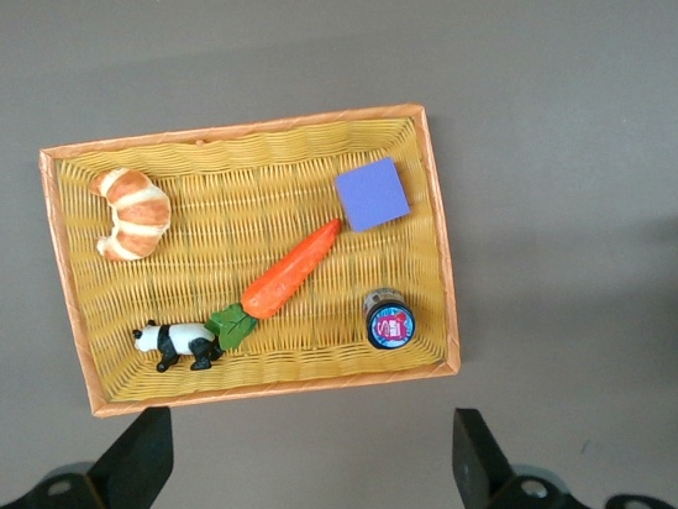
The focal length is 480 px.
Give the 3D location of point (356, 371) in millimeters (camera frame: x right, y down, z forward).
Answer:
(19, 124, 510)

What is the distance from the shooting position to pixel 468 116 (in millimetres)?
540

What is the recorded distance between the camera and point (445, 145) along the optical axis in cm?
54.2

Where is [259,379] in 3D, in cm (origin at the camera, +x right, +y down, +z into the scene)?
(-8.5, 13.5, 51.4)

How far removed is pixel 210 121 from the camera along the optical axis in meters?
0.537

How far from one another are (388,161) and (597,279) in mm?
291

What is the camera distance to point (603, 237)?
552mm

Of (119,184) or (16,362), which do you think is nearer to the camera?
(119,184)

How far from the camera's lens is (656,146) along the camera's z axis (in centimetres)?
54.5

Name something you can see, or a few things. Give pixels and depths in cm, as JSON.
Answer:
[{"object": "tray", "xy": [437, 239], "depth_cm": 48.8}]

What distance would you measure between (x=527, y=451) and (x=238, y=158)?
0.480 m

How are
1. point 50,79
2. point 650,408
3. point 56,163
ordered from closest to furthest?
point 56,163 → point 50,79 → point 650,408

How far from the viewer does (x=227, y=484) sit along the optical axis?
1.855ft

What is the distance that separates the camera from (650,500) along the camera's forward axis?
9.7 centimetres

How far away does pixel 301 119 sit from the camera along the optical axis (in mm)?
480

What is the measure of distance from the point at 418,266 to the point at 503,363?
160 millimetres

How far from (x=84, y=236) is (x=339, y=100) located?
315 millimetres
